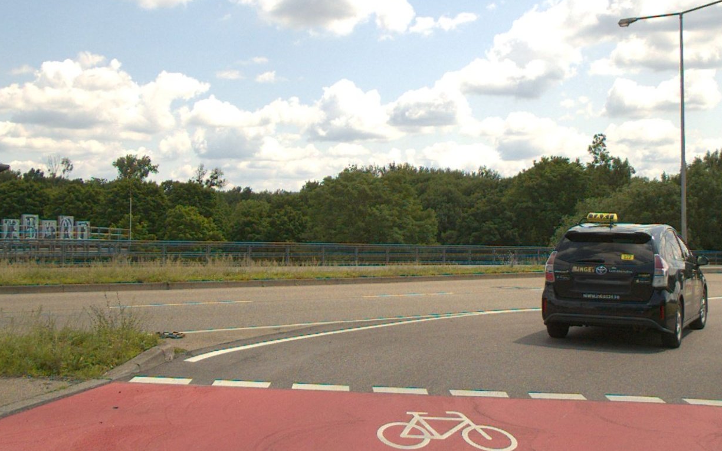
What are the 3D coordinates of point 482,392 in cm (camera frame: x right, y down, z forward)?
(111, 145, 865)

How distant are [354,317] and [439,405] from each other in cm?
691

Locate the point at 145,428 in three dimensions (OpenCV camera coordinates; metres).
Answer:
(-1.53, 1.38, 6.84)

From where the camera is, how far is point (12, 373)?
338 inches

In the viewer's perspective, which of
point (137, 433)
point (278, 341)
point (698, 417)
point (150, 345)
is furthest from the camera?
point (278, 341)

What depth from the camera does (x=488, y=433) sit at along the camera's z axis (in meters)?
7.12

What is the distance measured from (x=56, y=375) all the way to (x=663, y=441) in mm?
5176

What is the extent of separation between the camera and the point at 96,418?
279 inches

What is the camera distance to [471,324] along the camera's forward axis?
1437 cm

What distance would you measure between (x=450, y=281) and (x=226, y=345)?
15.8 m

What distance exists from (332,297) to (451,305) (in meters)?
2.67

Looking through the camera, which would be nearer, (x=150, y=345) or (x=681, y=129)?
(x=150, y=345)

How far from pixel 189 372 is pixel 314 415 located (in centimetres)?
212

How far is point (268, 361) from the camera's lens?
989cm

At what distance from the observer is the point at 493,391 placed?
8758 mm

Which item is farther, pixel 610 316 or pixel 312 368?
pixel 610 316

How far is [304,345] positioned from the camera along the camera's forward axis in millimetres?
11435

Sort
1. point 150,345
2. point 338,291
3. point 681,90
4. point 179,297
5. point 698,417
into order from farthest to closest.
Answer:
point 681,90 → point 338,291 → point 179,297 → point 150,345 → point 698,417

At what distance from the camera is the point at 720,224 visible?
250 ft

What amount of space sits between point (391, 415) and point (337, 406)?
0.47 metres

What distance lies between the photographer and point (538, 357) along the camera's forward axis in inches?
431

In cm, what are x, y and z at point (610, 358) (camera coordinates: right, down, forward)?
(295, 149, 1121)

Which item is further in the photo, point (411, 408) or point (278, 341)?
point (278, 341)
